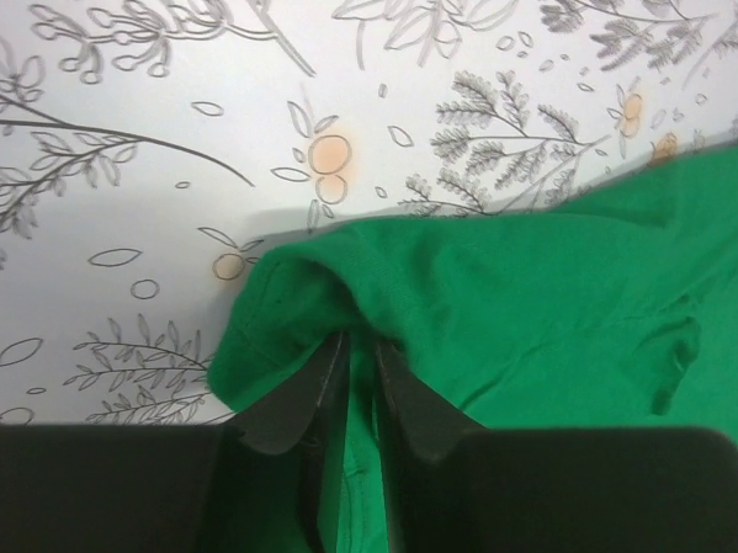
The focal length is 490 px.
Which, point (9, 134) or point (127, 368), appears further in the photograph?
point (127, 368)

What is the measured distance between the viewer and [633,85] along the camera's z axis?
19.4 centimetres

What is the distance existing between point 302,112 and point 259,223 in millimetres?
32

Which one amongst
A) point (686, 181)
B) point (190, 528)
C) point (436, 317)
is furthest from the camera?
point (686, 181)

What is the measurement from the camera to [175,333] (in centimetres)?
13.2

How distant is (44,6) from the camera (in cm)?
9.4

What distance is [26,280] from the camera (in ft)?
0.36

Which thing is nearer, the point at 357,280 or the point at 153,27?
the point at 153,27

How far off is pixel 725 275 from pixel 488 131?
205mm

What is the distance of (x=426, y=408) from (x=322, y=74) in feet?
0.30

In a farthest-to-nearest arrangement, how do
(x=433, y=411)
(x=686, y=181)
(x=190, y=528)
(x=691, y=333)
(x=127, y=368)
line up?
(x=691, y=333)
(x=686, y=181)
(x=127, y=368)
(x=433, y=411)
(x=190, y=528)

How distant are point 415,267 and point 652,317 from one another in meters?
0.17

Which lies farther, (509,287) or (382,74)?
(509,287)

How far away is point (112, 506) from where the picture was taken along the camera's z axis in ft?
0.10

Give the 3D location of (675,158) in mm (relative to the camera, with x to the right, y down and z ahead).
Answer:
(145, -56, 229)

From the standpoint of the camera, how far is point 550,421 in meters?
0.24

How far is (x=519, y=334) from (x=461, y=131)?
0.09 m

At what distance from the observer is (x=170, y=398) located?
0.456 ft

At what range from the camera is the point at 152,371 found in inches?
5.24

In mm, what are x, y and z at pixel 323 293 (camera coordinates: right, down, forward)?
(-13, 5, 140)

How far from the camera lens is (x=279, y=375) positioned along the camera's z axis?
143mm

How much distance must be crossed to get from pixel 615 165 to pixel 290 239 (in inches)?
5.86

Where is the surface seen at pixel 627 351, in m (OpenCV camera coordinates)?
(0.136, 0.040, 0.253)
